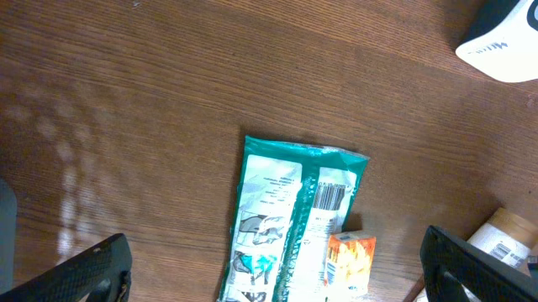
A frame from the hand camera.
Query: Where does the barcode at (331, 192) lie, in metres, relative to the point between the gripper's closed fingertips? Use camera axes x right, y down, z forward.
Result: 0.070, 0.011, 0.212
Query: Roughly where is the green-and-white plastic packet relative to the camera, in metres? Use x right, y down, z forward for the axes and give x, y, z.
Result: 0.032, 0.032, 0.297
